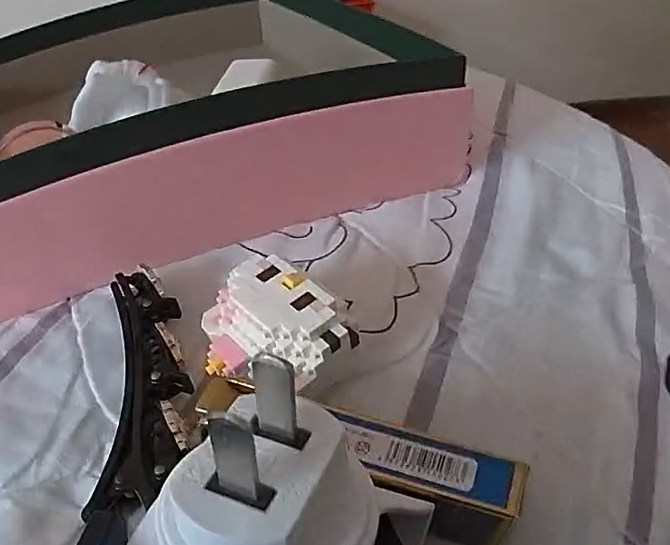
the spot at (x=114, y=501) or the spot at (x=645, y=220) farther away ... spot at (x=645, y=220)
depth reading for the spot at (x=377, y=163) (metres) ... 0.21
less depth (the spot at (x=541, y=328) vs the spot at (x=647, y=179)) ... spot at (x=541, y=328)
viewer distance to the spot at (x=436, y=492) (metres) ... 0.11
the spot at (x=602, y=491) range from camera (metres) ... 0.12
